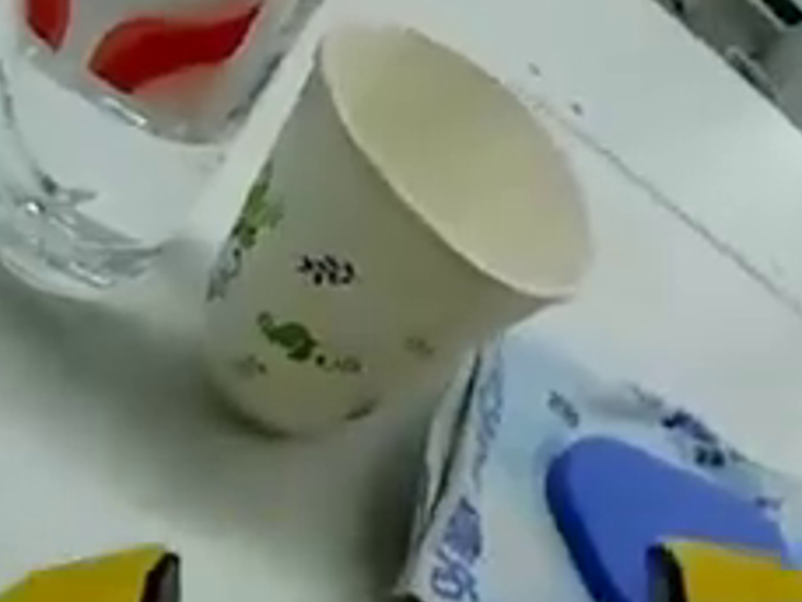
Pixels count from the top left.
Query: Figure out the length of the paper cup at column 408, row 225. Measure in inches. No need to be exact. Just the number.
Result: 4
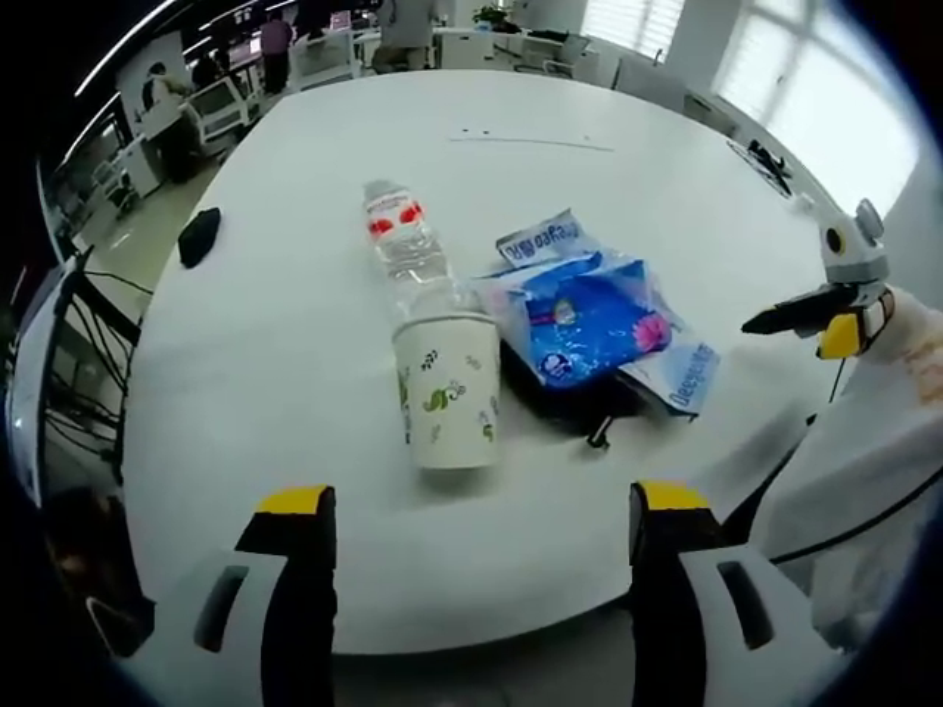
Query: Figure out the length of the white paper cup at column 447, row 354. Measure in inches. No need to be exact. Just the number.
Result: 3
